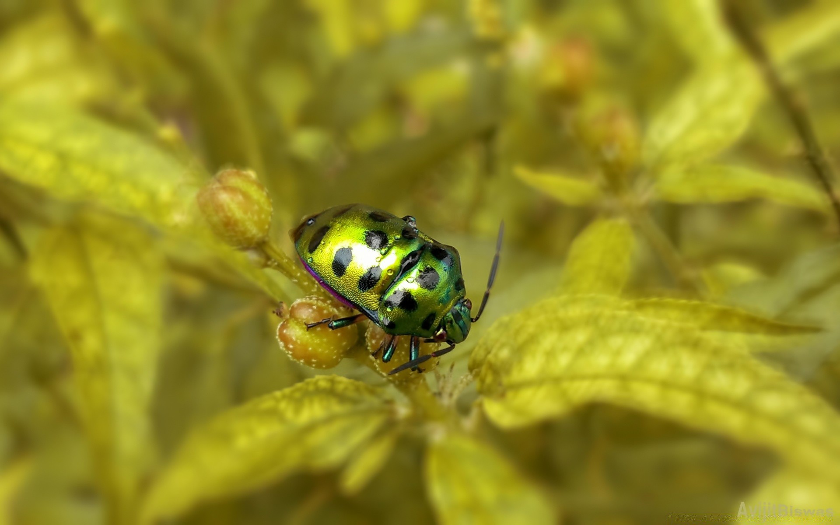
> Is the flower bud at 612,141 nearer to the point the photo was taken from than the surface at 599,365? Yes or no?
No
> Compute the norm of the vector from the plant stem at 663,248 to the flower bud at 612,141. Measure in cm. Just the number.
1.0
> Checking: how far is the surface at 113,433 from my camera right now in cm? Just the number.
8.9
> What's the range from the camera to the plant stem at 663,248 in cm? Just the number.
9.0
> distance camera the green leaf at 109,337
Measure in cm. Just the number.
8.9
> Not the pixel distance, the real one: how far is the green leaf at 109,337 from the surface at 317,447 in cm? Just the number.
2.1
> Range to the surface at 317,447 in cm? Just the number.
8.0
